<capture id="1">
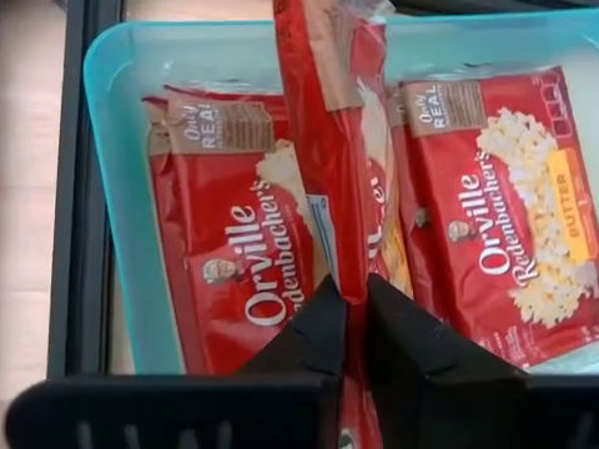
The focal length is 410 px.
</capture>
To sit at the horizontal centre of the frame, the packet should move left.
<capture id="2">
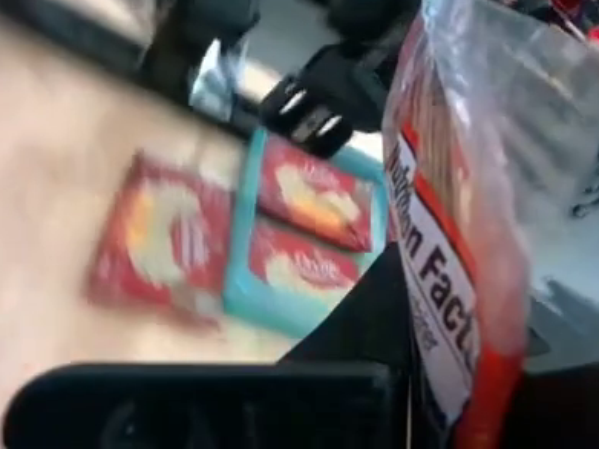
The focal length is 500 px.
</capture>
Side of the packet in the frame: left.
